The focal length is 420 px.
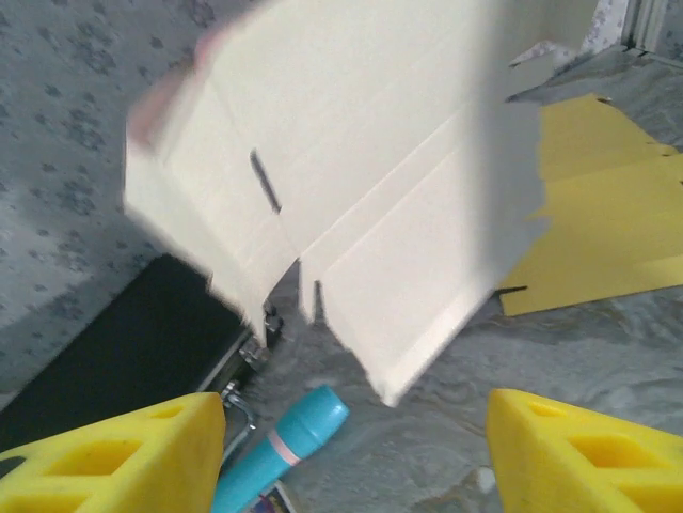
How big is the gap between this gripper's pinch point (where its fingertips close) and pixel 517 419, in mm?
35

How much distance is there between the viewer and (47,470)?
0.061 m

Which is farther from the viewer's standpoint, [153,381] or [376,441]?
[153,381]

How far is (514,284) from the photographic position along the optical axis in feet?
1.438

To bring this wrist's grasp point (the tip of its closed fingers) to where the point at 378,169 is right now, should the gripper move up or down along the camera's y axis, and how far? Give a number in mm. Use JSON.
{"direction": "up", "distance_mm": 85}

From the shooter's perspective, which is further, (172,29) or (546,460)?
(172,29)

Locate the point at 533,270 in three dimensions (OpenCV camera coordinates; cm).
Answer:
(19.7, 1.5, 44.2)

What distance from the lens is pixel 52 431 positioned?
1.332 feet

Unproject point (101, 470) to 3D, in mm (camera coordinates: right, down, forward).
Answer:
(-42, 37, 72)

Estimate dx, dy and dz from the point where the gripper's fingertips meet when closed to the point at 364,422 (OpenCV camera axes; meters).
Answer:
(0.016, 0.123, 0.307)

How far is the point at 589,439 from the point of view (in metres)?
0.069

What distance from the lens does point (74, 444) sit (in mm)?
69

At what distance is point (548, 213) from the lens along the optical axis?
0.477m

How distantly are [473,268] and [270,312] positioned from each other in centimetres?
22.1

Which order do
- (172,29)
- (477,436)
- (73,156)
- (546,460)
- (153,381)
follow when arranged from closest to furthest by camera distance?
(546,460) < (477,436) < (153,381) < (172,29) < (73,156)

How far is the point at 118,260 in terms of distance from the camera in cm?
56.9

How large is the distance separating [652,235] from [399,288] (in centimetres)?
30.7

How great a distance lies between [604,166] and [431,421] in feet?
1.204

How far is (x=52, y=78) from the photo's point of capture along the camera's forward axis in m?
0.421

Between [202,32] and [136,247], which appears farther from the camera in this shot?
[136,247]

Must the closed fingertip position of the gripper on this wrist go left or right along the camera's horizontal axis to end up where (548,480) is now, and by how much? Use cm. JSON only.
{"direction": "right", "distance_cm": 3.1}

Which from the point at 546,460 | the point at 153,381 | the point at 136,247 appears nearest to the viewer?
the point at 546,460

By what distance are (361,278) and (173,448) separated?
0.688 feet

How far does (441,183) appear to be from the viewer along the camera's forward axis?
29.3 centimetres

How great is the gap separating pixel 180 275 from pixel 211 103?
1.356 feet

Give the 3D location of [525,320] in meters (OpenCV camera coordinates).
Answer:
(0.182, 0.064, 0.424)

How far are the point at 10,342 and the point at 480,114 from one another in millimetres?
661
